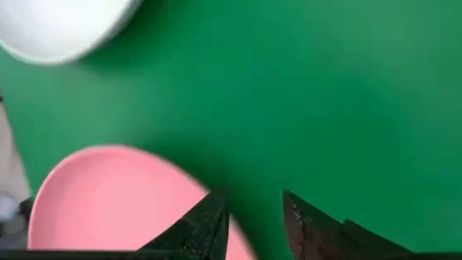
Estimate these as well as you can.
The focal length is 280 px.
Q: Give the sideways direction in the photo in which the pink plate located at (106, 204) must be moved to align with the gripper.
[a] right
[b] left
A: [a]
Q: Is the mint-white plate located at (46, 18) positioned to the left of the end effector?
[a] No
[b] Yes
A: [b]
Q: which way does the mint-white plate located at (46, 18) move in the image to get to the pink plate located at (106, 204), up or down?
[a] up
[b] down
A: [b]
